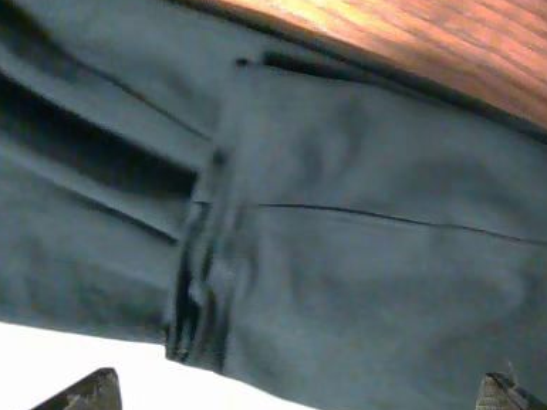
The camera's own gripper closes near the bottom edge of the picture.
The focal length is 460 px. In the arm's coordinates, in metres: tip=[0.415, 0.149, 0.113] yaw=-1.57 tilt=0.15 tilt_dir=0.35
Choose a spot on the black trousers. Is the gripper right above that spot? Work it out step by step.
Black trousers: at (148, 172)
Spot straight below the gripper: (313, 261)
Error right in the picture ≈ -0.070 m
Error up in the picture ≈ 0.033 m
Picture right, in the arm's axes = (cos(yaw), sin(yaw)) = (cos(-1.57), sin(-1.57)) = (0.001, -1.000)
Picture up, in the arm's axes = (-sin(yaw), cos(yaw)) = (1.000, 0.001)
Move = error right * picture right + error up * picture up = -0.070 * (0.001, -1.000) + 0.033 * (1.000, 0.001) = (0.033, 0.070) m
Target = tip + move = (0.415, 0.149) + (0.033, 0.070) = (0.448, 0.219) m
Length of the move = sqrt(0.033^2 + 0.070^2) = 0.077 m
Lined up (within 0.02 m)? 0.077 >= 0.02, so no
